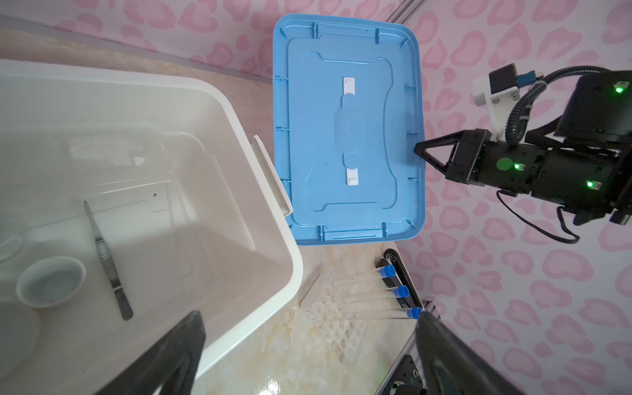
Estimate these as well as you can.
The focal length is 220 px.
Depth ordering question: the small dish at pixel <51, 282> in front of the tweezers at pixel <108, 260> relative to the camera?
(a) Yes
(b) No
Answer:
(a)
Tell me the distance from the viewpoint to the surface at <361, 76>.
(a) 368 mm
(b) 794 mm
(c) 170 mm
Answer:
(a)
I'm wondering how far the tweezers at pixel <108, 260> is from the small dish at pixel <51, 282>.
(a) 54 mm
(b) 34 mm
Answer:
(a)
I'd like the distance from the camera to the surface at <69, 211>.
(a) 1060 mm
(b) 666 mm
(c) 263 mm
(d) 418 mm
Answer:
(c)
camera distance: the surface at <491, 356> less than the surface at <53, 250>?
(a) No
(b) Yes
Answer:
(a)
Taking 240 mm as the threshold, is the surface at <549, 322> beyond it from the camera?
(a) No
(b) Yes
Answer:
(b)
